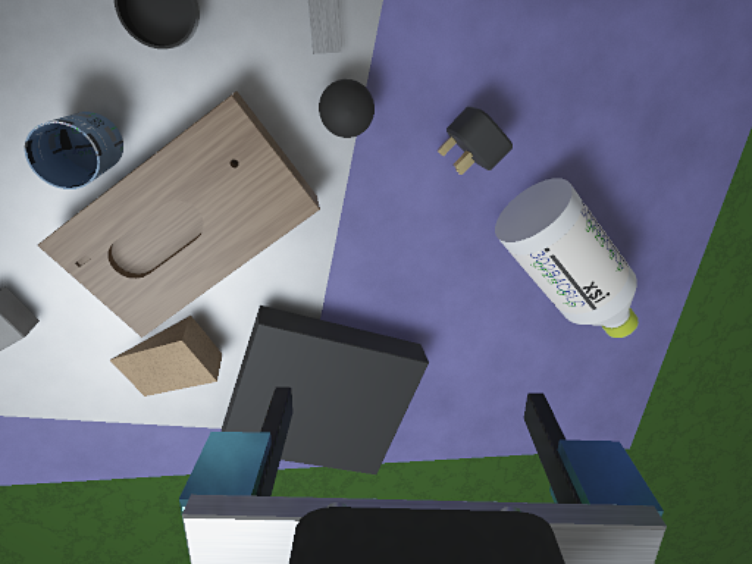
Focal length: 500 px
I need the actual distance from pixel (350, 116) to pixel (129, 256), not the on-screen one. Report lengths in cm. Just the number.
19
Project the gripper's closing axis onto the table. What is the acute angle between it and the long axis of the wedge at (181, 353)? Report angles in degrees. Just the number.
28
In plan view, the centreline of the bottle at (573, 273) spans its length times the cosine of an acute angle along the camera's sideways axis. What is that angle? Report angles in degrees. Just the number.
48
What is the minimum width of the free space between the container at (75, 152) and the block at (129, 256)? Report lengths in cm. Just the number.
1
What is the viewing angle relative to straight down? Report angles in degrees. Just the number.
27
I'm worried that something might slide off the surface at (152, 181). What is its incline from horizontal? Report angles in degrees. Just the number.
0
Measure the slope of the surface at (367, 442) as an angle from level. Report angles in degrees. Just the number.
0
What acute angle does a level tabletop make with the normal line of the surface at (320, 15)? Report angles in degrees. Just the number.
90
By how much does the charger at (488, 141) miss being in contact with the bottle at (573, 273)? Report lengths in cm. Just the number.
5
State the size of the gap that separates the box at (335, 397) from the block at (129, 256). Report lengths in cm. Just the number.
5
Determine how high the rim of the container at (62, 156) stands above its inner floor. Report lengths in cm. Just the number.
5
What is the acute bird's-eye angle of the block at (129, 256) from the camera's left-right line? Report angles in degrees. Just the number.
34
